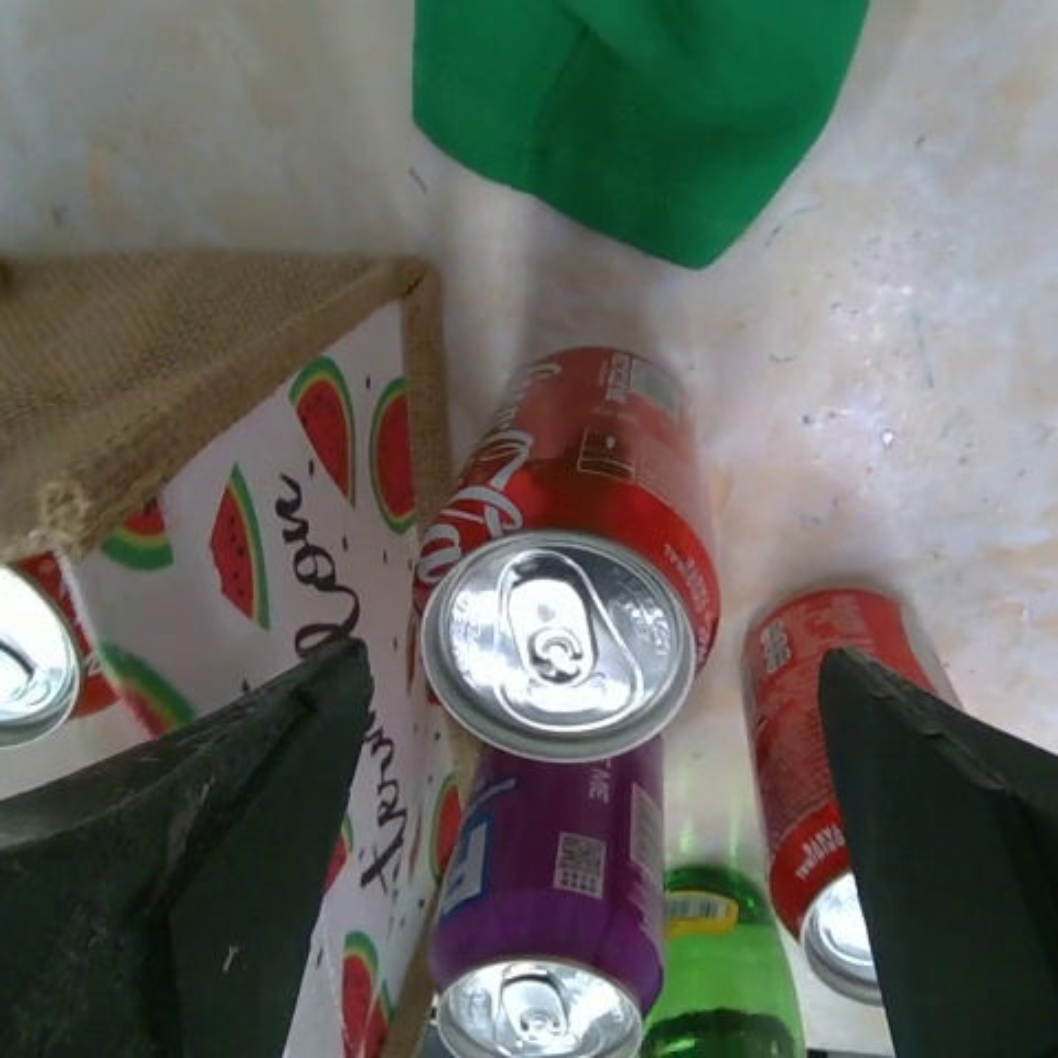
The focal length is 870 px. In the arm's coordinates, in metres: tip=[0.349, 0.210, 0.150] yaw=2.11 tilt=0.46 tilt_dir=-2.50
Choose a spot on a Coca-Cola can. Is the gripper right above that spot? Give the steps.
Coca-Cola can: at (565, 596)
Going straight down, the gripper lands at: (600, 606)
Offset right in the picture ≈ -0.007 m
Offset up in the picture ≈ 0.002 m
Picture right, in the arm's axes = (cos(yaw), sin(yaw)) = (cos(2.11), sin(2.11)) = (-0.513, 0.858)
Picture up, in the arm's axes = (-sin(yaw), cos(yaw)) = (-0.858, -0.513)
Move = offset right × picture right + offset up × picture up = -0.007 × (-0.513, 0.858) + 0.002 × (-0.858, -0.513) = (0.002, -0.007) m
New position = tip + move = (0.349, 0.210) + (0.002, -0.007) = (0.351, 0.203) m
Distance to move = √(0.002² + (-0.007)²) = 0.007 m
Lined up (within 0.02 m)? 0.007 < 0.02, so yes
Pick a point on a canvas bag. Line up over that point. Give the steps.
Canvas bag: at (76, 375)
Going straight down, the gripper lands at: (600, 606)
Offset right in the picture ≈ -0.128 m
Offset up in the picture ≈ 0.030 m
Picture right, in the arm's axes = (cos(yaw), sin(yaw)) = (cos(2.11), sin(2.11)) = (-0.513, 0.858)
Picture up, in the arm's axes = (-sin(yaw), cos(yaw)) = (-0.858, -0.513)
Move = offset right × picture right + offset up × picture up = -0.128 × (-0.513, 0.858) + 0.030 × (-0.858, -0.513) = (0.040, -0.125) m
New position = tip + move = (0.349, 0.210) + (0.040, -0.125) = (0.389, 0.085) m
Distance to move = √(0.040² + (-0.125)²) = 0.131 m
Already lined up (within 0.02 m)? 0.131 ≥ 0.02, so no
